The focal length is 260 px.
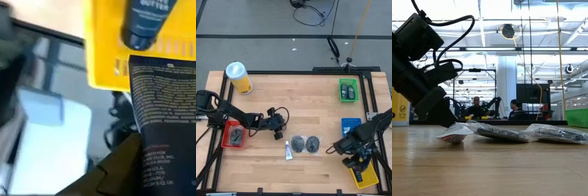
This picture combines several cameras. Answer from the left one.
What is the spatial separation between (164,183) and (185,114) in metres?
0.024

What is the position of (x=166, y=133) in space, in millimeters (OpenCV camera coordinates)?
(22, 12, 82)

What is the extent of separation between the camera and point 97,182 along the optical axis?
0.217 ft

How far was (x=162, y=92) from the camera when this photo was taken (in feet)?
0.292

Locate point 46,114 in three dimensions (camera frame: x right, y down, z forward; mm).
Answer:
(-125, 43, 675)

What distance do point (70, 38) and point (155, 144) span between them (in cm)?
19.5

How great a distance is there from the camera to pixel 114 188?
0.062 m

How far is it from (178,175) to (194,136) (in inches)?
0.56

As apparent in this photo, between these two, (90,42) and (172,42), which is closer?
(90,42)

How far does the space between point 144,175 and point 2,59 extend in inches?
25.88

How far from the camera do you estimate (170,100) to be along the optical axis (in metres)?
0.087

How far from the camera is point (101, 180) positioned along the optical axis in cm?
6.7

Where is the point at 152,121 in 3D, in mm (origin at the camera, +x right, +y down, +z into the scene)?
(18, 8, 85)

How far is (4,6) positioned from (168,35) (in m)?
0.138

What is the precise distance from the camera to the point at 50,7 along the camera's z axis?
0.221m

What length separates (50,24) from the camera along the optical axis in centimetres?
24.4

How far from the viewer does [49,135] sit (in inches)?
65.79

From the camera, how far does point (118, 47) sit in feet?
0.689
